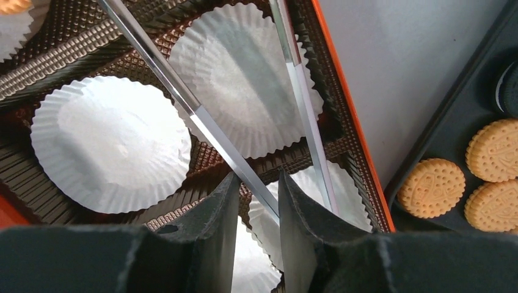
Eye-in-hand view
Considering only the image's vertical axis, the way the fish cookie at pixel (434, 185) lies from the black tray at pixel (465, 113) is down.
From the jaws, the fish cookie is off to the right as seen in the photo.
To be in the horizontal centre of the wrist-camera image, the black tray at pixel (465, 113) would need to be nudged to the left.
